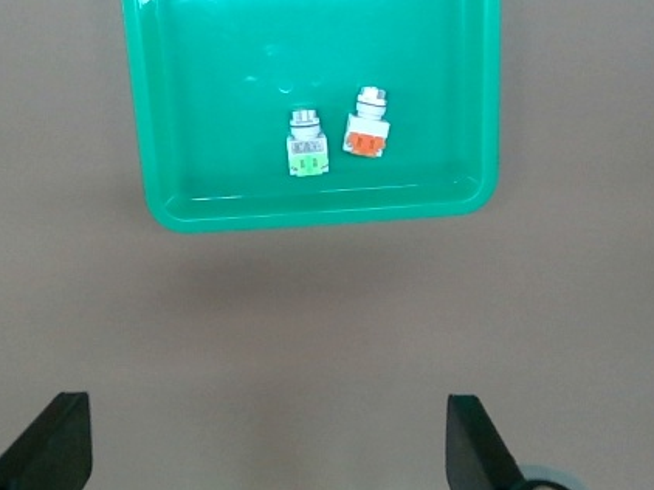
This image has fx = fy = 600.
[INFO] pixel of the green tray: (211, 36)
